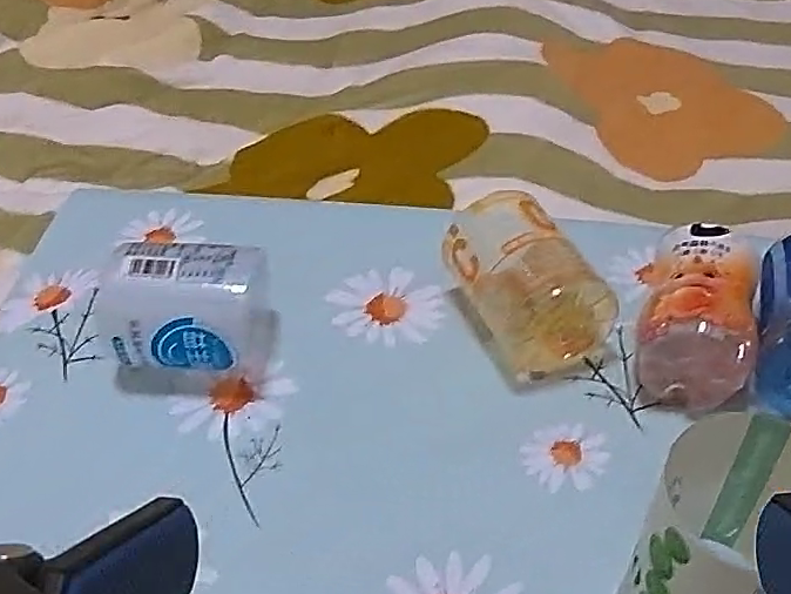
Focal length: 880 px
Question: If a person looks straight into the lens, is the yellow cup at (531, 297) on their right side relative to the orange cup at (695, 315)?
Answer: Yes

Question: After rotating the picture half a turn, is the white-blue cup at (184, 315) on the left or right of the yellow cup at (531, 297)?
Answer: Right

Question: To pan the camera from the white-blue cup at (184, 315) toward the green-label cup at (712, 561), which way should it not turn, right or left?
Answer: Left

